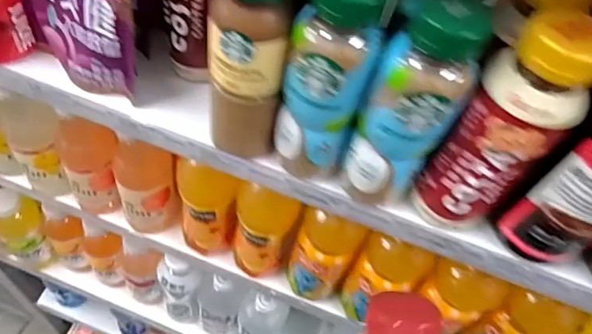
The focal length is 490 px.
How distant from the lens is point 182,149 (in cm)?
38.6

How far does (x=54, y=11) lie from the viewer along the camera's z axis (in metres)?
0.356

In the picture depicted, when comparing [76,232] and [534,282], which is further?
[76,232]

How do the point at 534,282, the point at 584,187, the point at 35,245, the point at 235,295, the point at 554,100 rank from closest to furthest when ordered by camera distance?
the point at 554,100, the point at 584,187, the point at 534,282, the point at 235,295, the point at 35,245

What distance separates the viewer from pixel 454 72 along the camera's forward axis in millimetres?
278

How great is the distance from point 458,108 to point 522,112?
0.035 metres

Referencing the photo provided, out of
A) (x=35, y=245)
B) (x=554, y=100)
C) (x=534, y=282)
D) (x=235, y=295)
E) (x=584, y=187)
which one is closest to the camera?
(x=554, y=100)

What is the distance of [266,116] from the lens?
0.355 metres

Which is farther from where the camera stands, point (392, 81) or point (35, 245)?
point (35, 245)

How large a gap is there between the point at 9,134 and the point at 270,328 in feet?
1.423

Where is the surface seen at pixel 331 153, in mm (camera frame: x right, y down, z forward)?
(25, -10, 356)

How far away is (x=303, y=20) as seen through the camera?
277mm

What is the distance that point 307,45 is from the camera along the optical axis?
28.2 cm

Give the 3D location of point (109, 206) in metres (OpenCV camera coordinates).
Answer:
(-0.235, 0.049, 0.603)

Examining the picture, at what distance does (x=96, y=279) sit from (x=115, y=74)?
1.800ft

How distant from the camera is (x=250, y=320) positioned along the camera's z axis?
71.2cm

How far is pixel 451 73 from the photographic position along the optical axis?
278mm

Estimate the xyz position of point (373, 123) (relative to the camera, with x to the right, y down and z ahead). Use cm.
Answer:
(4.8, -2.7, 30.7)

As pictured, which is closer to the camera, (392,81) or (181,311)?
(392,81)

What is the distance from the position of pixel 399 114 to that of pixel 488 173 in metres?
0.071

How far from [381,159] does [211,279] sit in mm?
420

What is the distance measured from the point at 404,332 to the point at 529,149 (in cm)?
12.3

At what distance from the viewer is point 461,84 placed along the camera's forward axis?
277 mm
